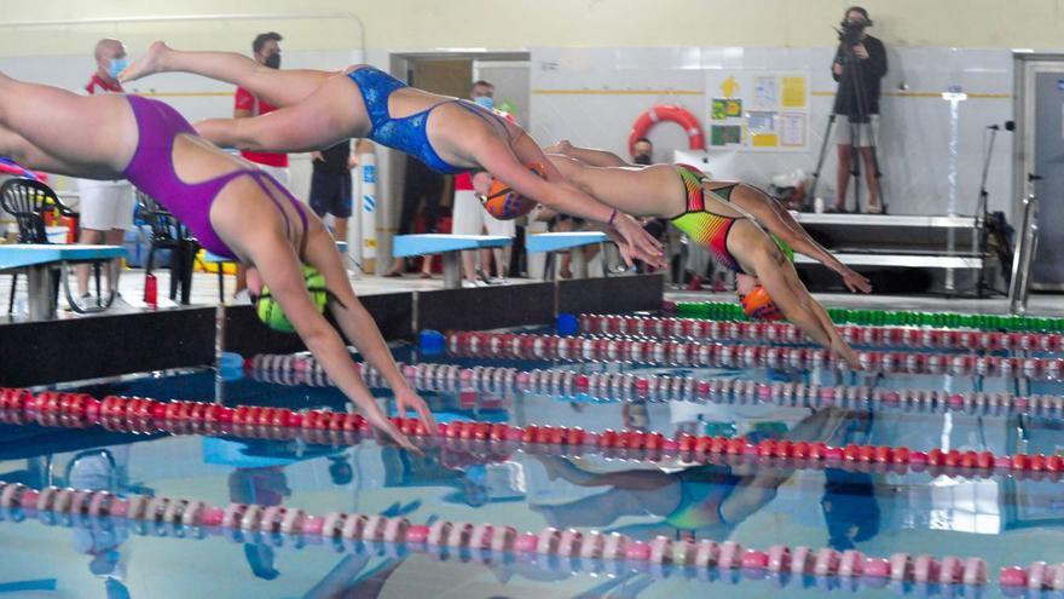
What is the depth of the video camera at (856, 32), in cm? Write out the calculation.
Opposite edges: (838, 35), (870, 36)
True span ≈ 31.9 cm
Span in pixels = √((870 − 838)² + (36 − 35)²) = 32 px
Focal length ≈ 1440 px
Depth = focal length × true span ÷ span in pixels = 1440 × 31.9 ÷ 32 = 1435.5 cm
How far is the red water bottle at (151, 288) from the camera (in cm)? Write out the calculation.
Opposite edges: (150, 272), (150, 309)
True span ≈ 25.3 cm
Span in pixels = 309 − 272 = 37 px
Depth = focal length × true span ÷ span in pixels = 1440 × 25.3 ÷ 37 = 984.6 cm
